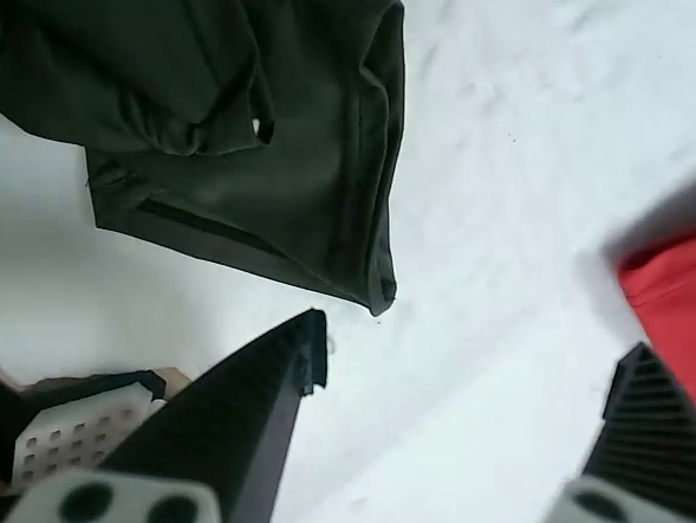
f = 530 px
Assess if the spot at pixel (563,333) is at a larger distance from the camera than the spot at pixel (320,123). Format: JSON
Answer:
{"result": true}
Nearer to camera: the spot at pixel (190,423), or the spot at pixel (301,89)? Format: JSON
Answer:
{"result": "spot at pixel (190,423)"}
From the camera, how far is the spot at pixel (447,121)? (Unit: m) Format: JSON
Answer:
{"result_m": 0.223}
